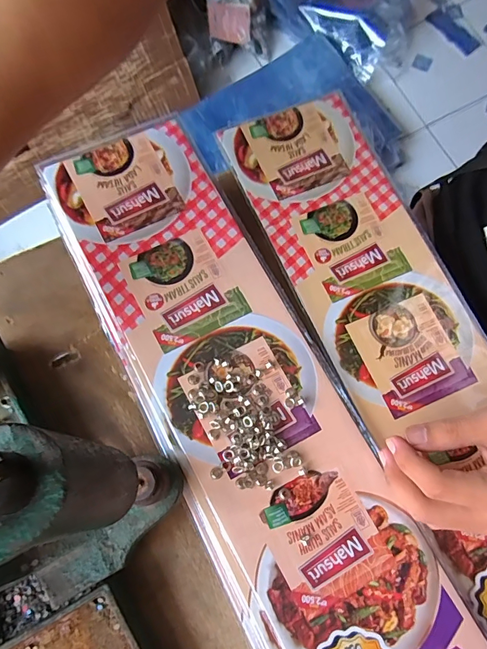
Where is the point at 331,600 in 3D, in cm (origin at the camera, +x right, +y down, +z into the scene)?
(6.3, 19.6, 25.0)

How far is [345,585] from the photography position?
0.255 m

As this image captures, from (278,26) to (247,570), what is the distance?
62.77 inches

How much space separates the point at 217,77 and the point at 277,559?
5.064 feet

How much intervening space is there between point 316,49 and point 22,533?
1.624 metres

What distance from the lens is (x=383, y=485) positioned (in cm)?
28.4

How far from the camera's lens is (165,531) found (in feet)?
0.978

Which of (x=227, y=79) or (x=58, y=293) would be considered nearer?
(x=58, y=293)

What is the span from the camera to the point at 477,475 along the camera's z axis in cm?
22.9

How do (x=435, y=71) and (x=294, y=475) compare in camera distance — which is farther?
(x=435, y=71)

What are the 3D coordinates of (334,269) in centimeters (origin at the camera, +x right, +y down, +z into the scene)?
(8.2, -4.1, 37.4)

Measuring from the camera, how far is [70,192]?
1.286ft

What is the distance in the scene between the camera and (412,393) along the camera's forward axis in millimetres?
325

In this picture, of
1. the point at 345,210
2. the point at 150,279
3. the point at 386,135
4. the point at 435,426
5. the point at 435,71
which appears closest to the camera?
the point at 435,426

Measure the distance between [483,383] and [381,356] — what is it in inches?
7.68

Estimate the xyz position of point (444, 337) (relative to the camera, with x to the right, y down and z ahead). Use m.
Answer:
(0.173, 0.016, 0.345)

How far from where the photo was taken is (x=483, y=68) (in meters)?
1.468

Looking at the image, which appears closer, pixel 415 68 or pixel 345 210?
pixel 345 210

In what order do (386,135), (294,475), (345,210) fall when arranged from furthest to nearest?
(386,135) → (345,210) → (294,475)

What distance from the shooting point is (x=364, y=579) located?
0.841 feet

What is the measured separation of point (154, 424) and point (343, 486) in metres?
0.156

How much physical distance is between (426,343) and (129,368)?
25.1 cm

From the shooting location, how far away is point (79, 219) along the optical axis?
1.248 ft
